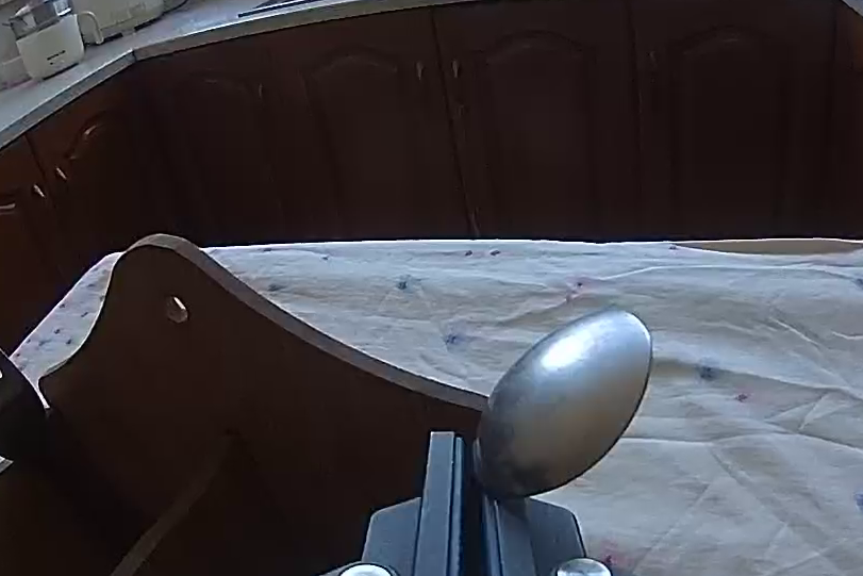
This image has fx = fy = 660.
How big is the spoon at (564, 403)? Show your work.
True size ≈ 3.5 cm
Opposite edges: (483, 485), (643, 325)
Size in pixels = √((643 - 483)² + (485 - 325)²) = 226 px
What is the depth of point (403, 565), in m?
0.08
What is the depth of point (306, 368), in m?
0.13
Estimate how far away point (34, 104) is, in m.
1.07
